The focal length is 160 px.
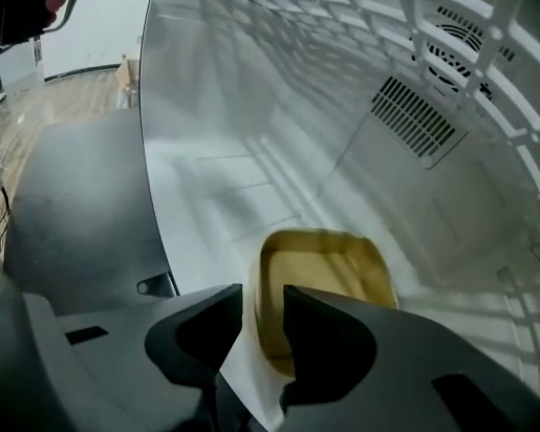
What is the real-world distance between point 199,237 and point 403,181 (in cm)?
22.2

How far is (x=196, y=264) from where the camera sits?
144 mm

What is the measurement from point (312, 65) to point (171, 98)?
0.627 feet

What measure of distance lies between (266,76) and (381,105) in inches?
6.25

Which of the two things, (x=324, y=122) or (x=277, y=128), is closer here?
(x=324, y=122)

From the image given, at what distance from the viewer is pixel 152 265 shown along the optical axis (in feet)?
0.515

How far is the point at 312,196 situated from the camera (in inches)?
9.02

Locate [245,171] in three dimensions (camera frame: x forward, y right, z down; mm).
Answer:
(226, -36, -66)

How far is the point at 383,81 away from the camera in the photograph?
0.112m

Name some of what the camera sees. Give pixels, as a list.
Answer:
- yellowish container (332, 274)

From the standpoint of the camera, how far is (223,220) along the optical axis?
17.7 centimetres

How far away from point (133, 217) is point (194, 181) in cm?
10.1

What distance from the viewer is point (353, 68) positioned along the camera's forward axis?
5.03 inches

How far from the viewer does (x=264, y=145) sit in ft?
0.878

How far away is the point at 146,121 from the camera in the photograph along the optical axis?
15.5 cm

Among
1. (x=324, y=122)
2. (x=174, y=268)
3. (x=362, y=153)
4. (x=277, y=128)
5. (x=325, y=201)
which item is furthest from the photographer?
(x=277, y=128)

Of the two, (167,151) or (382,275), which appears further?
(167,151)

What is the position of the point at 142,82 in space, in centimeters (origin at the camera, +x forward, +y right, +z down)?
(11.4, -14.6, -15.0)
